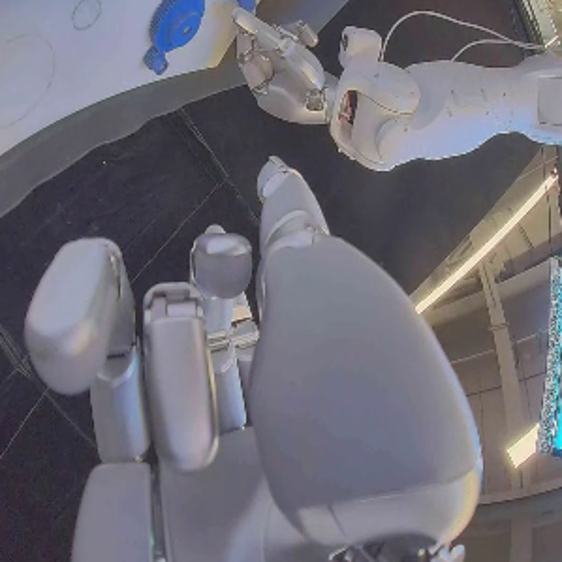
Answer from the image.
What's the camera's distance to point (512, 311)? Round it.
It's about 214 centimetres away.
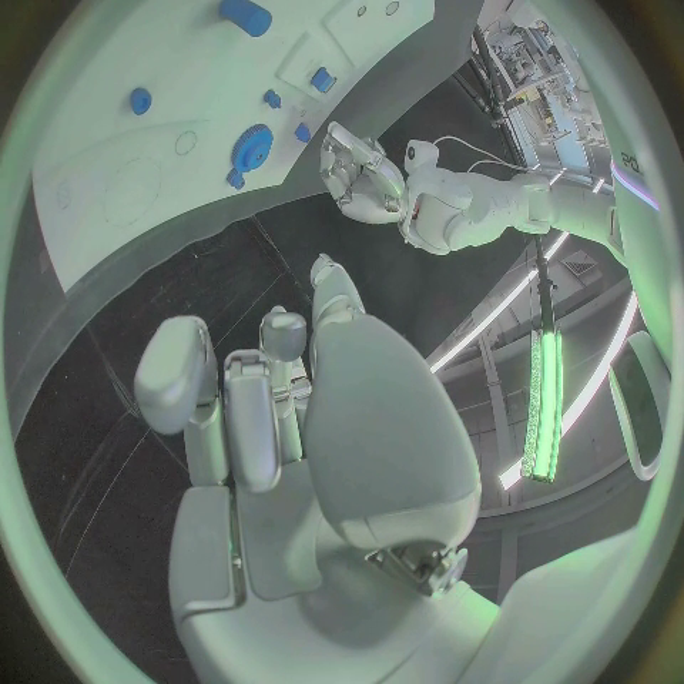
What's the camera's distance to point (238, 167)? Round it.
It's about 20 centimetres away.
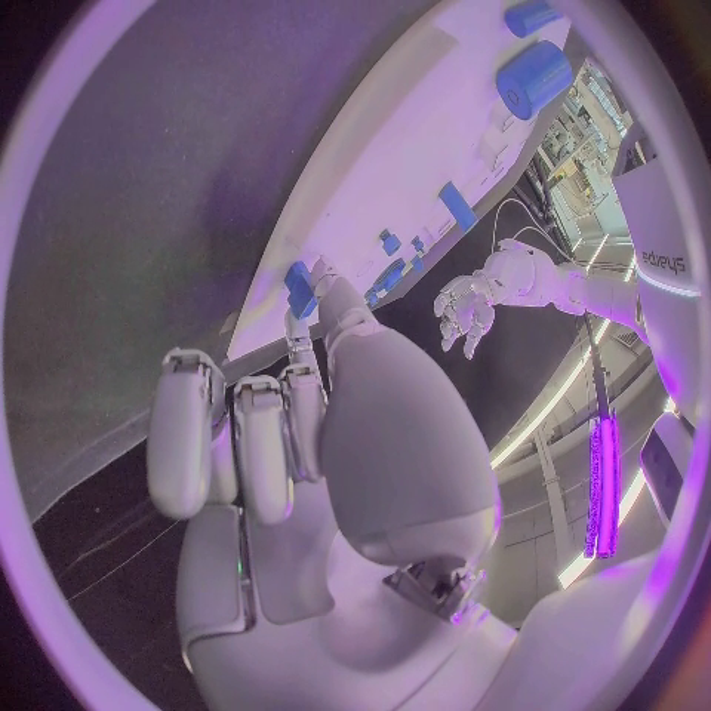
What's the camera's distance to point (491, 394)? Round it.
It's about 114 centimetres away.
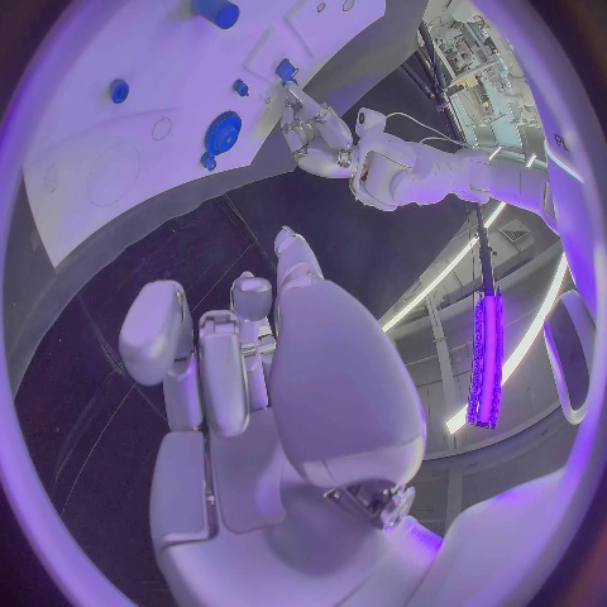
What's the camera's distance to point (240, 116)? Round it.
It's about 20 centimetres away.
